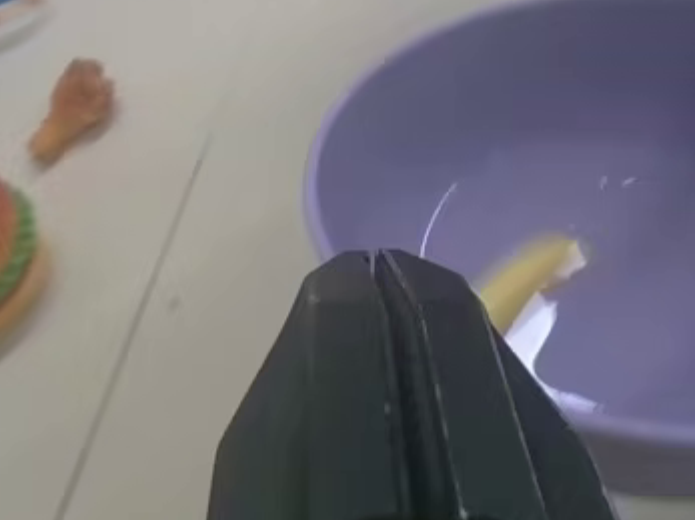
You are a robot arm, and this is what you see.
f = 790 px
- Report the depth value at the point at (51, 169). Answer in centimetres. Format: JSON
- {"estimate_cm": 41.0}
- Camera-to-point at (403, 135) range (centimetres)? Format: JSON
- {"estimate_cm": 20.9}
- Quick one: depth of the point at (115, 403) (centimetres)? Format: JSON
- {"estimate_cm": 31.6}
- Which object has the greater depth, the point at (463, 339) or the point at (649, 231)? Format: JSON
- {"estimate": "point at (649, 231)"}
